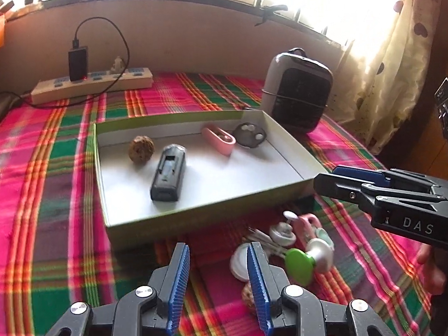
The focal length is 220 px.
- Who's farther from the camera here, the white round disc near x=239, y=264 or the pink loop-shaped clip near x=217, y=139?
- The pink loop-shaped clip
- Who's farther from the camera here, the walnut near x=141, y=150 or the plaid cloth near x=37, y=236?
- The walnut
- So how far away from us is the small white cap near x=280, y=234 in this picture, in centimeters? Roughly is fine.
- Roughly 19 centimeters
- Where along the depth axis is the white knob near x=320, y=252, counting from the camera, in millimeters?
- Roughly 168 millimeters
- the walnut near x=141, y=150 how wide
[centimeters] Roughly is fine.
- Roughly 3 centimeters
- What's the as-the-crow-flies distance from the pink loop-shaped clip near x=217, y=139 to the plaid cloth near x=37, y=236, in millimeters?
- Roughly 228 millimeters
